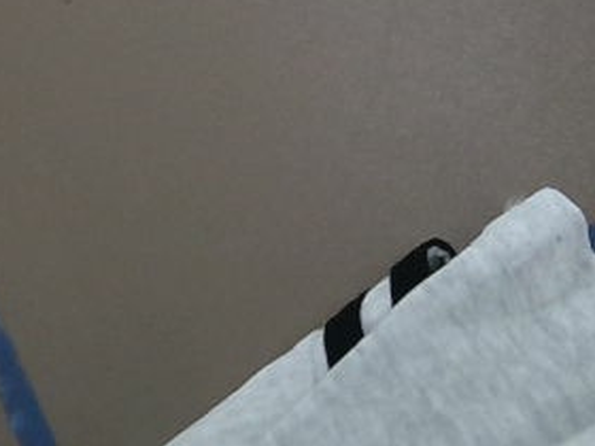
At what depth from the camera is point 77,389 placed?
0.953 feet

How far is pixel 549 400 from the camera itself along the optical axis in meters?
0.247

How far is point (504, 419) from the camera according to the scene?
0.810ft

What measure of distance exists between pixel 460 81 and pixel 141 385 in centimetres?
13.2

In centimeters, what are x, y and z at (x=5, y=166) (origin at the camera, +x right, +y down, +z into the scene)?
(-10.0, -1.9, 33.5)

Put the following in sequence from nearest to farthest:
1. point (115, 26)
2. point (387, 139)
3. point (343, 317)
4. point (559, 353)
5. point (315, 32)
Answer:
point (559, 353)
point (343, 317)
point (387, 139)
point (315, 32)
point (115, 26)

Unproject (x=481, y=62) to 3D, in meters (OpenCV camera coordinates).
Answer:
(0.056, -0.049, 0.301)

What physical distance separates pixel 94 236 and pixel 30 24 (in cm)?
9.8

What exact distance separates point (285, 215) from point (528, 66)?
0.086m

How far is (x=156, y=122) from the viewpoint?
326 millimetres

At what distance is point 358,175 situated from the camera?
29.6 cm

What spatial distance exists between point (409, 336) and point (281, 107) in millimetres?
92

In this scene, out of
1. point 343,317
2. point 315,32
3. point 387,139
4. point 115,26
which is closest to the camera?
point 343,317

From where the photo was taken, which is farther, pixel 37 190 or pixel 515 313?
pixel 37 190

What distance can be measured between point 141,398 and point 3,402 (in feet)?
0.148

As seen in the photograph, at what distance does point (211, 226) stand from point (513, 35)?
110mm

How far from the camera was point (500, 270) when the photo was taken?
0.861 feet

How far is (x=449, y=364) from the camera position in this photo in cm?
25.7

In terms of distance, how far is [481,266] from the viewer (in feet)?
0.867

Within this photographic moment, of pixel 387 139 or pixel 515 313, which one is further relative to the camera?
pixel 387 139

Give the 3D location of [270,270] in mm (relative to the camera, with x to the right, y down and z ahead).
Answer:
(-8, 14, 289)

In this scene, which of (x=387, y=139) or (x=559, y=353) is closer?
(x=559, y=353)

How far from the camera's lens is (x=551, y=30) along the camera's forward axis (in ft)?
0.982
